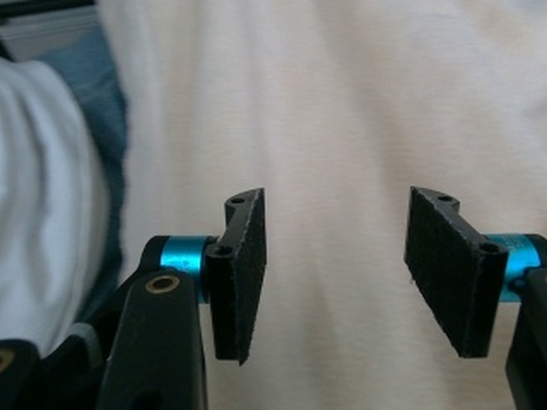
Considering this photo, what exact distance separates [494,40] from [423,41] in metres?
0.04

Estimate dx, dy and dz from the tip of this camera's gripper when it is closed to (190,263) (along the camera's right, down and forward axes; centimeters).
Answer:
(-3.4, 0.6, -3.3)

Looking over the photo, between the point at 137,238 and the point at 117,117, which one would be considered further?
the point at 117,117

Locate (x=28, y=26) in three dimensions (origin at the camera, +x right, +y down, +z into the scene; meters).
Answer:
(-0.707, -0.518, 1.118)

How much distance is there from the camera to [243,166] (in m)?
0.18

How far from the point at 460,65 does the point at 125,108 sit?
0.24m

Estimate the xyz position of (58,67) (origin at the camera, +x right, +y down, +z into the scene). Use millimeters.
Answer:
(-178, -115, 320)

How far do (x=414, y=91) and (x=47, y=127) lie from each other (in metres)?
0.24

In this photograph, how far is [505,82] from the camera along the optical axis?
0.627 ft

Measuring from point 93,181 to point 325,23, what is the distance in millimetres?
182

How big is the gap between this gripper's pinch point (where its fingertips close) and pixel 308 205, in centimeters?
5.5

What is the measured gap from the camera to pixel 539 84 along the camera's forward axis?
0.620 ft

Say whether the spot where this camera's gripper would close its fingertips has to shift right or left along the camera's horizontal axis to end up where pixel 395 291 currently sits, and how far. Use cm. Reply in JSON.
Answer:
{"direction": "right", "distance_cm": 3.2}

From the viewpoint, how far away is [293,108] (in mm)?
193

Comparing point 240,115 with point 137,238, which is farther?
point 240,115

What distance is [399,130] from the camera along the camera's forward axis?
7.14 inches

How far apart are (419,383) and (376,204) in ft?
0.24

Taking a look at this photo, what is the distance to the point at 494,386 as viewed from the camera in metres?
0.13

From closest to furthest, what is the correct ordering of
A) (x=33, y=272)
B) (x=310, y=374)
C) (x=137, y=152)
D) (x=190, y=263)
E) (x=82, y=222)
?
(x=190, y=263) → (x=310, y=374) → (x=137, y=152) → (x=33, y=272) → (x=82, y=222)

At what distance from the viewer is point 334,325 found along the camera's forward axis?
140mm

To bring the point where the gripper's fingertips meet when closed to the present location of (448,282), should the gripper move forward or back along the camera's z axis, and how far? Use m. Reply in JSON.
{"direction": "back", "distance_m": 0.031}

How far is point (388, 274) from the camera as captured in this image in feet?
0.49

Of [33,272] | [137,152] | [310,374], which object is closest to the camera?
[310,374]

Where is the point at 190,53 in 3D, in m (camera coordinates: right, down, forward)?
(-0.047, -0.087, 0.217)

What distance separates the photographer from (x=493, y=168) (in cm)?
16.8

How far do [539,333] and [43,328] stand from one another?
22.6 centimetres
